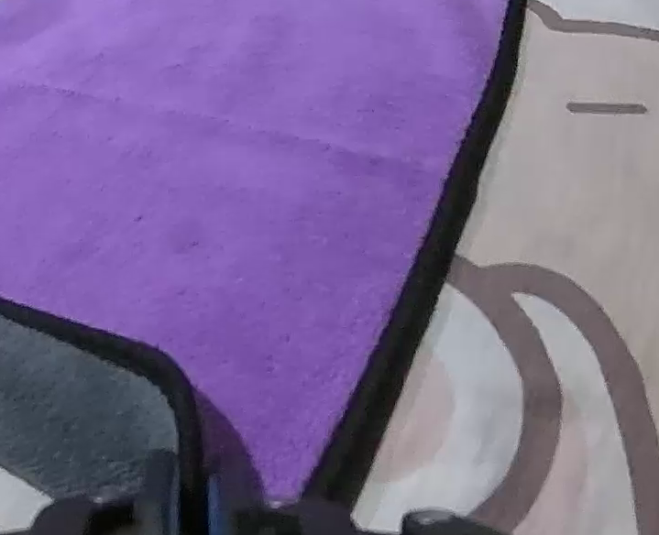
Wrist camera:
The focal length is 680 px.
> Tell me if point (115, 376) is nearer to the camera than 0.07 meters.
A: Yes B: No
B
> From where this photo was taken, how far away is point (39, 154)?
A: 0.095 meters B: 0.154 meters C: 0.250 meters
C
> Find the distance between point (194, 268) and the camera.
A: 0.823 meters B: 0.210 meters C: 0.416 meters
B
